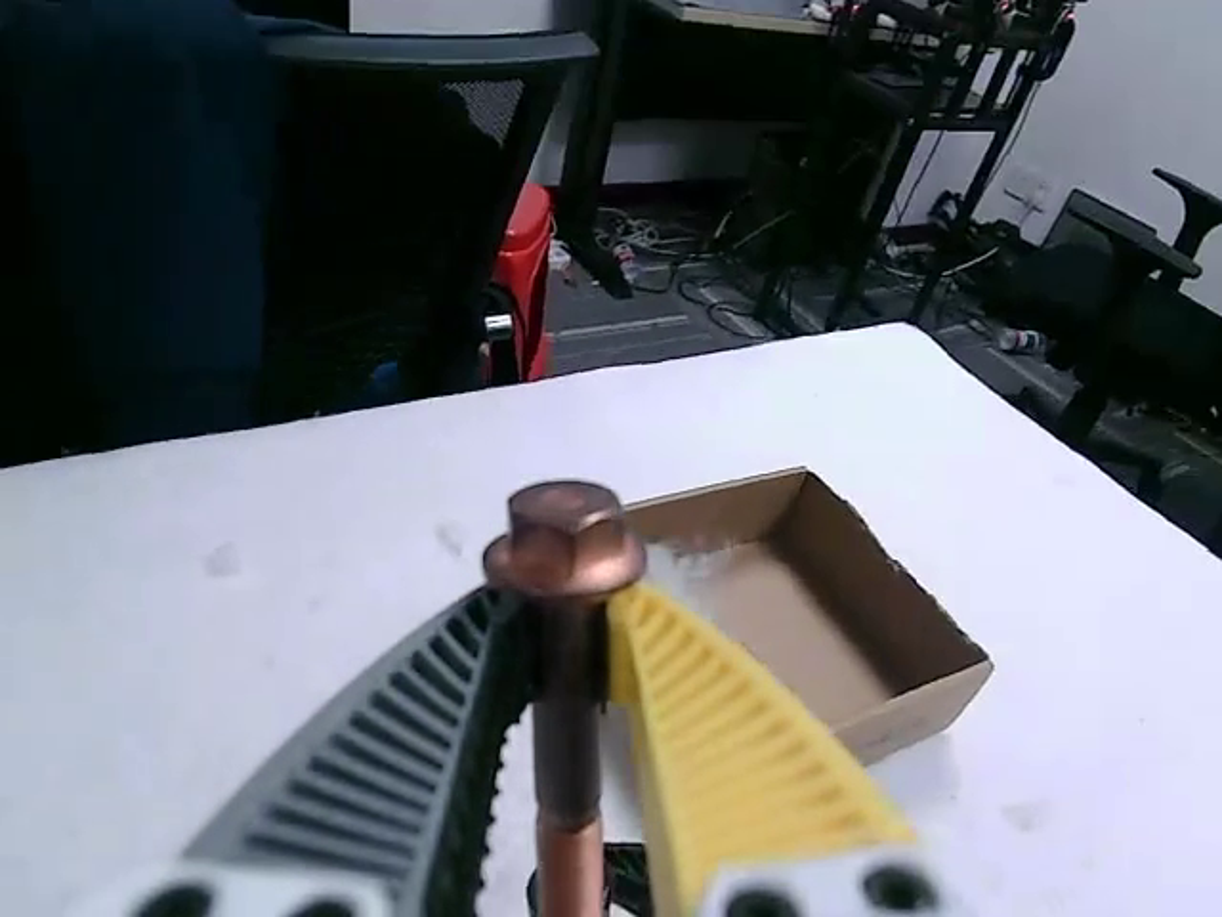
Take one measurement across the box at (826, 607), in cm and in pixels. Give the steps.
True span ≈ 16.5 cm
Edge pixels: (695, 491), (952, 719)
Span in the image = √((952 − 695)² + (719 − 491)²) = 344 px
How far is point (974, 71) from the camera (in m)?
1.882
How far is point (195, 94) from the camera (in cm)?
46.2
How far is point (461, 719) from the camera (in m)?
0.096
